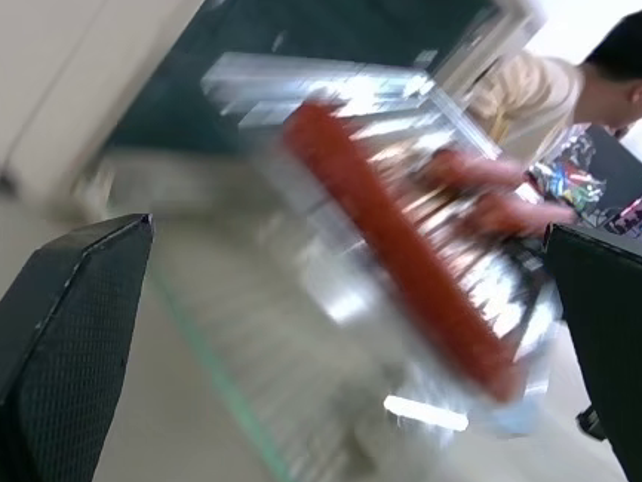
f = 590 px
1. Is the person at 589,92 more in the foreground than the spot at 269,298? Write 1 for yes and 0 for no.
0
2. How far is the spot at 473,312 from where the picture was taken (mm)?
166 mm
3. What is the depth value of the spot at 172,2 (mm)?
163 mm
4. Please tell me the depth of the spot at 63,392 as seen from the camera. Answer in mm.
69 mm
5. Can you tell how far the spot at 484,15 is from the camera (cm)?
38.4 cm
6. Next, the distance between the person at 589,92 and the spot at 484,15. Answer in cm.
94.6 cm
